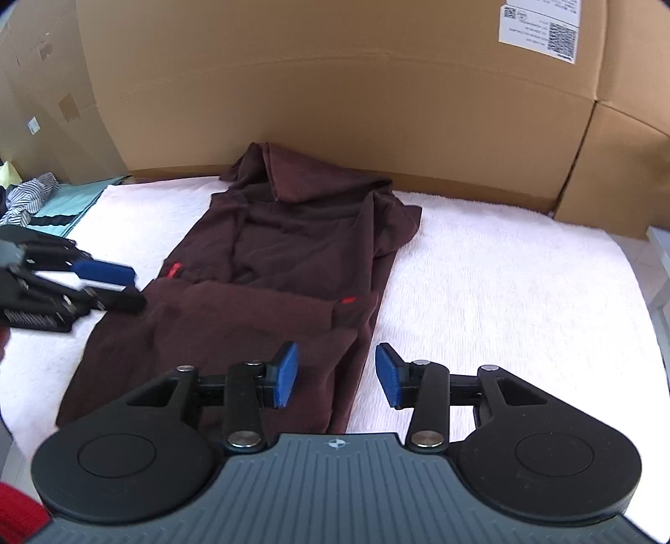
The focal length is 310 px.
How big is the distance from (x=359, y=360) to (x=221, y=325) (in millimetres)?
95

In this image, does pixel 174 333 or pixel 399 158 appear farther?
pixel 399 158

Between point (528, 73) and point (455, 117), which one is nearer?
point (528, 73)

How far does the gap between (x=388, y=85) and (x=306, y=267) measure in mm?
199

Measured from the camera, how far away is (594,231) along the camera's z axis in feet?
0.96

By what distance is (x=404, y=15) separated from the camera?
0.20 metres

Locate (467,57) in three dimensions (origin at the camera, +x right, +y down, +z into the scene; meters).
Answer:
(0.117, -0.206, 0.216)

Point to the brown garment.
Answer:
(293, 259)

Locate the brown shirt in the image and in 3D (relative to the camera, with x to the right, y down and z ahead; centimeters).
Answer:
(267, 267), at (-6.2, -1.0, 25.9)

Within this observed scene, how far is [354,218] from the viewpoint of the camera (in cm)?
29.8

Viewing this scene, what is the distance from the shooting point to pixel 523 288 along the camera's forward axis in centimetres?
24.1

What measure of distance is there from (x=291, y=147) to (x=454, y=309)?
0.870 ft

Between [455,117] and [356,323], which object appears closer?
[356,323]

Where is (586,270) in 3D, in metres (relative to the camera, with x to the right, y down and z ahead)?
(0.255, -0.010, 0.250)

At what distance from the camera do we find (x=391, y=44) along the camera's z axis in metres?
0.23

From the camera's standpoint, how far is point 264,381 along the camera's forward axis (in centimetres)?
8.9

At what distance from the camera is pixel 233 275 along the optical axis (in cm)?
25.2

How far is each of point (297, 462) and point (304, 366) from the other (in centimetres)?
13.0

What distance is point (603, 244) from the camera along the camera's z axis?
274 millimetres
